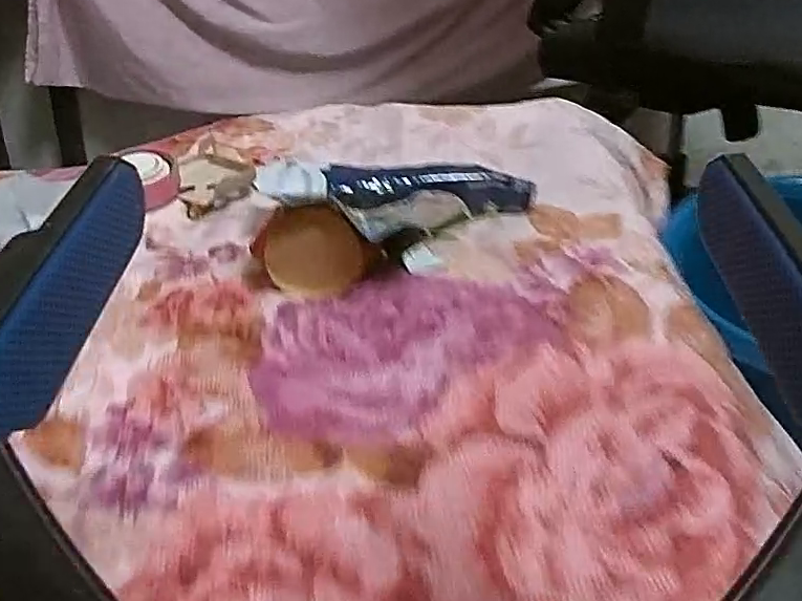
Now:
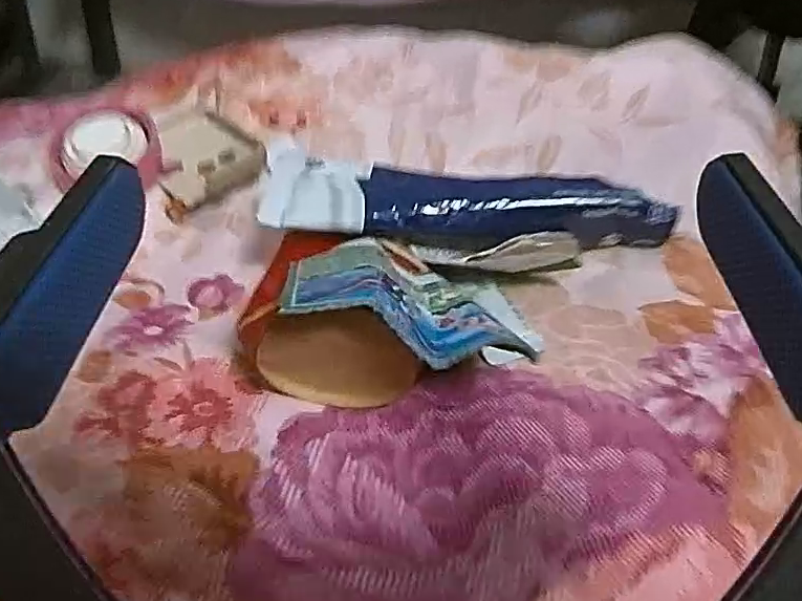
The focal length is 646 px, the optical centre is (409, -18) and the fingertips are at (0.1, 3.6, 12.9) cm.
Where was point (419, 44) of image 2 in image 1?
[359, 109]
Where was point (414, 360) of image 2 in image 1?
[363, 247]
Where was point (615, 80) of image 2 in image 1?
[502, 121]
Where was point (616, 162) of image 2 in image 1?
[500, 169]
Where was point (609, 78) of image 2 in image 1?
[497, 120]
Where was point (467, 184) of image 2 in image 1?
[392, 171]
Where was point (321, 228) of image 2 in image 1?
[298, 196]
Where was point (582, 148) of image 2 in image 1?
[476, 164]
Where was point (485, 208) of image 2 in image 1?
[404, 182]
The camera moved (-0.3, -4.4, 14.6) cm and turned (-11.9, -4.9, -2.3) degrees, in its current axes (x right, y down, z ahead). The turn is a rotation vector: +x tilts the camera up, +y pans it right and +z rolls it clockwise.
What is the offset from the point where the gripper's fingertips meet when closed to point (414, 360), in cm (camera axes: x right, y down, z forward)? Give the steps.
Same point in image 1: (363, 247)
Lens distortion: too large to triangulate
Estimated depth: about 16.2 cm
Right of the camera: about 0.1 cm
Down from the camera: about 10.8 cm
Offset = (right, down, depth) - fingertips = (0.1, 10.8, 16.2) - (0.1, 3.6, 12.9) = (0.0, 7.2, 3.3) cm
Between the fingers? no
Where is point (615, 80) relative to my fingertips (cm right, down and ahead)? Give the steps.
Same point in image 1: (502, 121)
Lens distortion: small
Corrected for the turn = (502, 121) rotated by (11.9, 4.9, 2.3) degrees = (554, -10)
Parallax in y = -10 - 80 = -90 px
Pixels from centre = -10 - (-18) = 8 px
Depth = (focal length * move down - pixels from centre * move ahead) / parallax = (646 * (-4.4) - 8 * 14.6) / (-90) = (-2842.4 - 116.8) / (-90) = -2959.2 / (-90) = 32.9 cm
Right of the camera: about 11.0 cm
Down from the camera: about 5.2 cm
Offset = (right, down, depth) - fingertips = (11.0, 5.2, 32.9) - (0.1, 3.6, 12.9) = (10.9, 1.6, 20.0) cm
Between the fingers? no
